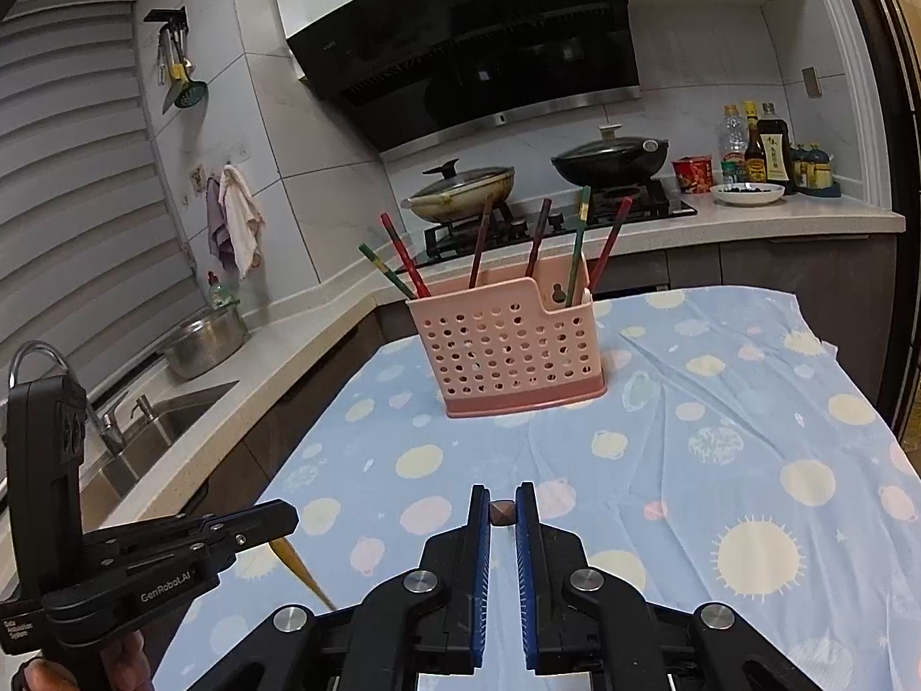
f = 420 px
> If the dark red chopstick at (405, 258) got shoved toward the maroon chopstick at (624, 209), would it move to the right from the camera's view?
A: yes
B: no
A: yes
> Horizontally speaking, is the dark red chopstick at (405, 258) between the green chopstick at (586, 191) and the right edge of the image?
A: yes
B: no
B: no
